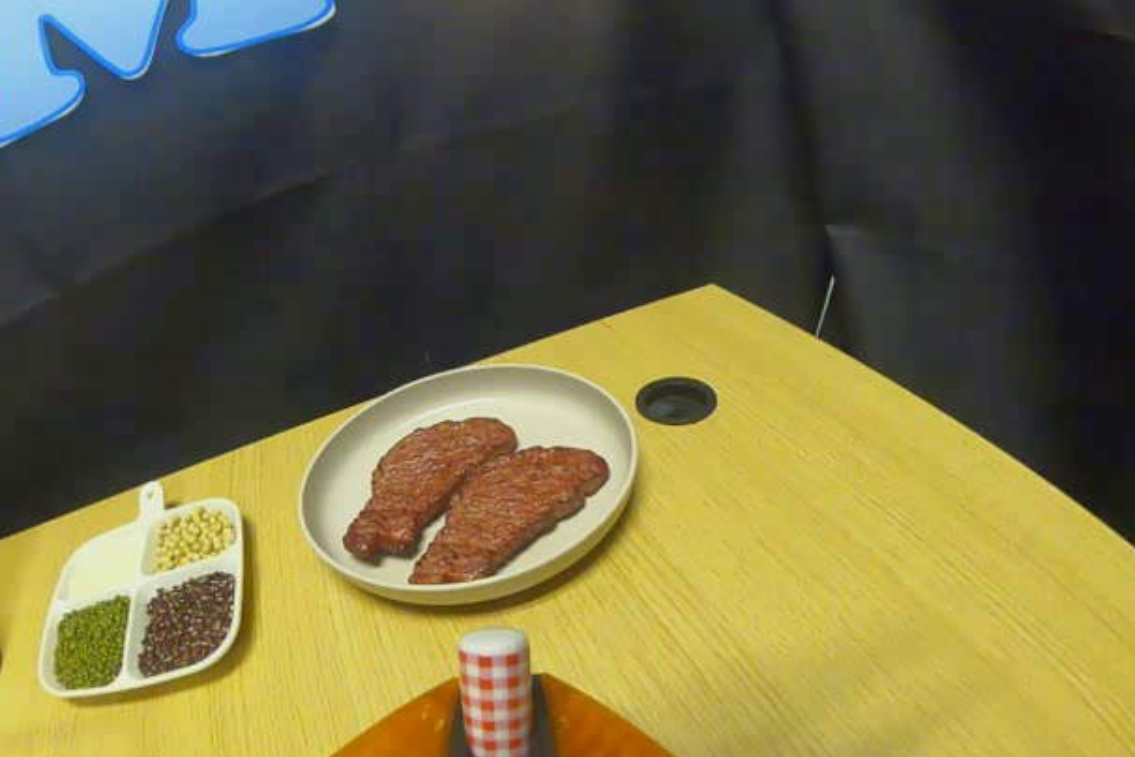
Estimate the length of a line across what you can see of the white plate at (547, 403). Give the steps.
Real size: about 19.3 cm
Edge pixels: (302, 525), (636, 446)
Size in the image = sqrt((636 - 302)^2 + (525 - 446)^2) = 343 px
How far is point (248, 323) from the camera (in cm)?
53.5
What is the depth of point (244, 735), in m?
0.232
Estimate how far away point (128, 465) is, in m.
0.538
